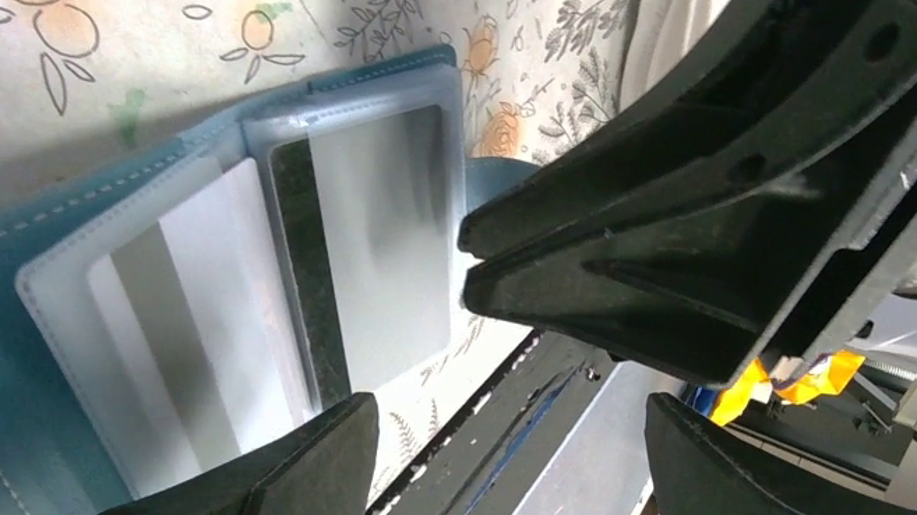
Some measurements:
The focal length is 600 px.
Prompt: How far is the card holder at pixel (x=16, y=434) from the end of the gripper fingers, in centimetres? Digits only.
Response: 9.7

